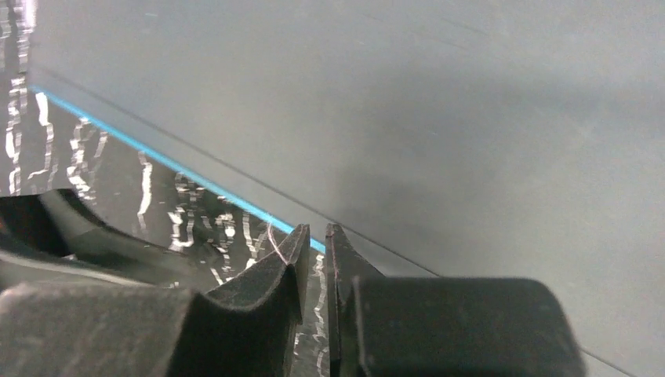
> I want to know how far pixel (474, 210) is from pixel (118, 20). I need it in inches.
9.9 in.
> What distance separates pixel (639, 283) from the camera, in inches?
5.6 in.
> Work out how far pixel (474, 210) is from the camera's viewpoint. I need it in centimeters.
16.1 cm.
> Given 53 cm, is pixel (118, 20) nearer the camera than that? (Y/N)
Y.
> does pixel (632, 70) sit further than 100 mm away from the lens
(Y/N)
Y.
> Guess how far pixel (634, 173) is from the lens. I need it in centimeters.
13.6 cm.
